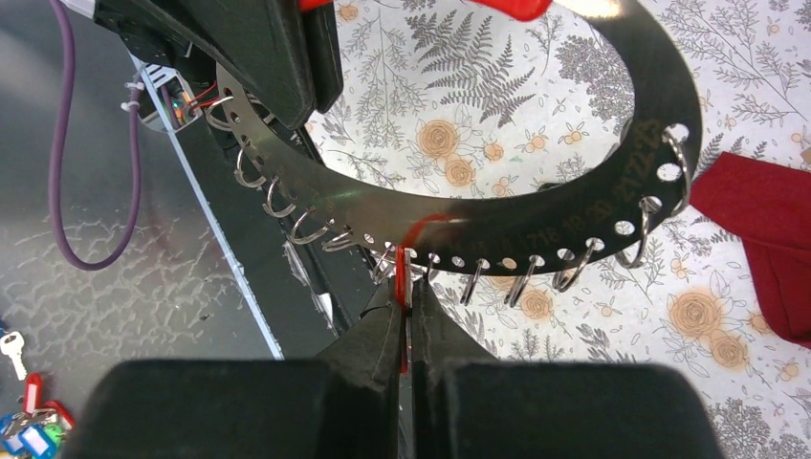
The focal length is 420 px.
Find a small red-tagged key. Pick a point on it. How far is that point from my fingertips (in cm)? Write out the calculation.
Where the fingertips would meet: pixel (407, 285), depth ≈ 14.9 cm
Small red-tagged key: pixel (32, 397), depth ≈ 43.6 cm
Ahead = object depth − fingertip depth = 43.6 − 14.9 = 28.7 cm
Right of the fingertips ≈ -40.0 cm
Down from the fingertips ≈ 15.5 cm
Total distance = √(ahead² + right² + down²) = √(28.7² + (-40.0)² + 15.5²) = 51.6 cm
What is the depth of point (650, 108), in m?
0.077
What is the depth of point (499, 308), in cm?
39.5
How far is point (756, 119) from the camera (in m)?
0.383
